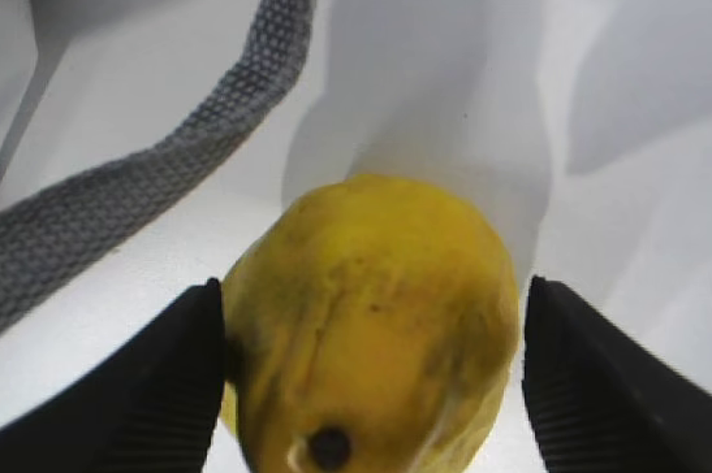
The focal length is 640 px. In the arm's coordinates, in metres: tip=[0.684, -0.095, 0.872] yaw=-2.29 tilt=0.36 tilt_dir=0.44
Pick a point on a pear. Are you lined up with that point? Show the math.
Pear: at (374, 347)
Where the gripper would land: (370, 325)
Gap right in the picture ≈ 0.005 m
Gap up in the picture ≈ 0.005 m, ignoring height (the point only appears below the landing spot because of the viewpoint)
Picture right, in the arm's axes = (cos(yaw), sin(yaw)) = (cos(-2.29), sin(-2.29)) = (-0.659, -0.752)
Picture up, in the arm's axes = (-sin(yaw), cos(yaw)) = (0.752, -0.659)
Move = gap right × picture right + gap up × picture up = 0.005 × (-0.659, -0.752) + 0.005 × (0.752, -0.659) = (0.000, -0.007) m
Target = tip + move = (0.684, -0.095) + (0.000, -0.007) = (0.684, -0.102) m
Distance to move = √(0.000² + (-0.007)²) = 0.007 m
Lined up (within 0.02 m)? 0.007 < 0.02, so yes
